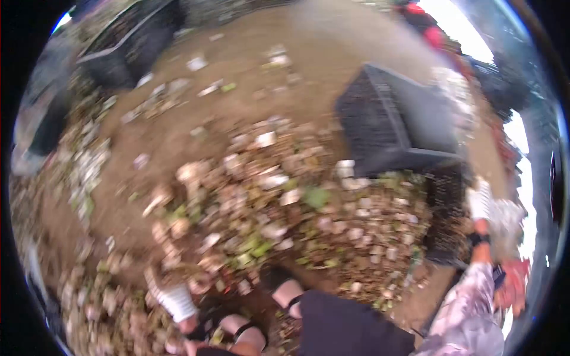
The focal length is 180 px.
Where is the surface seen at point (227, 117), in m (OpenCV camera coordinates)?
(-0.172, -0.194, 0.482)

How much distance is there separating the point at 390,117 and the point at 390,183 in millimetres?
245

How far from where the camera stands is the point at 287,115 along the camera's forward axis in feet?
1.73

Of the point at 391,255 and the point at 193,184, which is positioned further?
the point at 391,255

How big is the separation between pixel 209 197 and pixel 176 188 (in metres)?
0.10

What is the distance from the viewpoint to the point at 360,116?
474 millimetres

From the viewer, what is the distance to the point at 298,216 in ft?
1.58

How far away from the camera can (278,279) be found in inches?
17.26

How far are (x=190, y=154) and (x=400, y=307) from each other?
0.98 m

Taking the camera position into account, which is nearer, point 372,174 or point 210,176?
point 210,176

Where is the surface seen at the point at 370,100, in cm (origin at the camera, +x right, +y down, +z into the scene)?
(22.3, -22.8, 41.6)

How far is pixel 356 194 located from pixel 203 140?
485mm

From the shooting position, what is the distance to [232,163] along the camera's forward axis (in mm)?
444

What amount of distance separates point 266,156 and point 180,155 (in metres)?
0.24

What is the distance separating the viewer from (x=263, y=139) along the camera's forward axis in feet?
1.51

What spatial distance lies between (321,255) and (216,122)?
489mm

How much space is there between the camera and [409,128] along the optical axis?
0.34 metres

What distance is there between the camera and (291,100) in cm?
54.1

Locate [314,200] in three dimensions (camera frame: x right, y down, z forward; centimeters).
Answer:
(7.6, 4.2, 49.8)

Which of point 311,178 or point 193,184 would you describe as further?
point 311,178

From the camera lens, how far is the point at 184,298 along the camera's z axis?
0.25 meters
